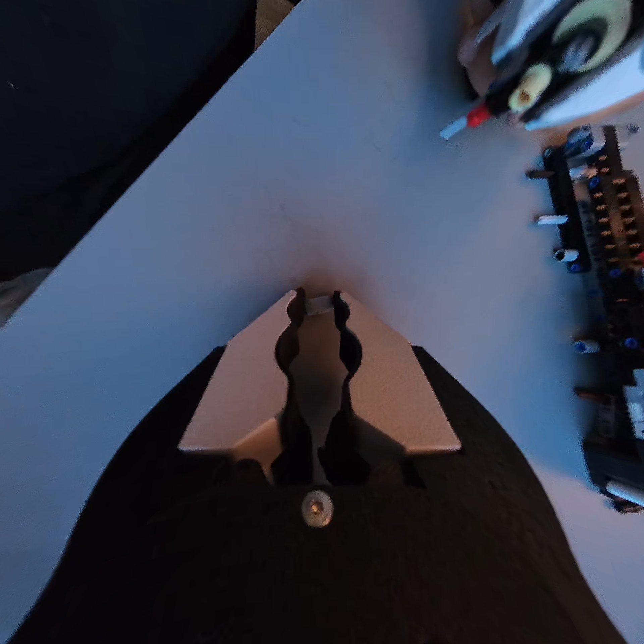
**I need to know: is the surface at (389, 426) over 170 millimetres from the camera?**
Nope

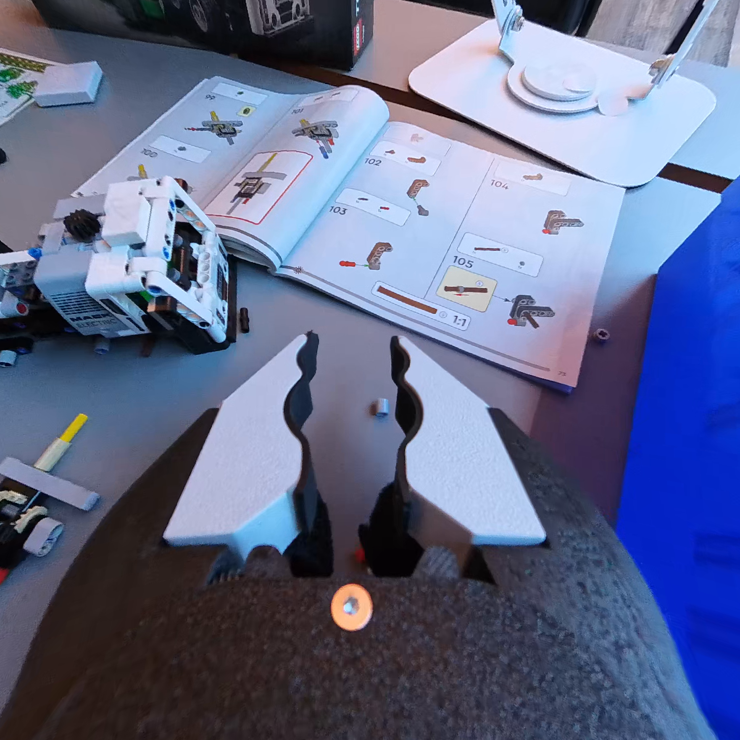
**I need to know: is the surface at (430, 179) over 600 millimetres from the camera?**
Nope

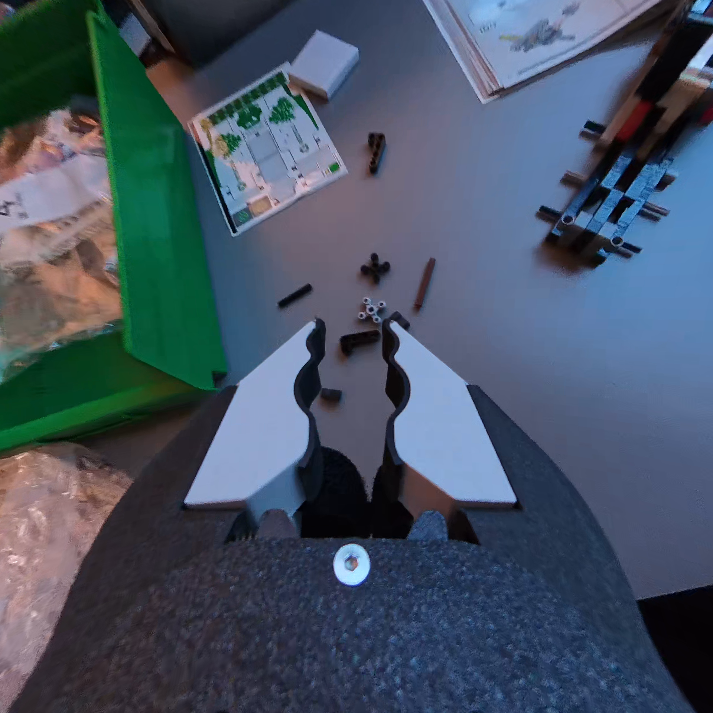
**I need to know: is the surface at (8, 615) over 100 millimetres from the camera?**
Yep

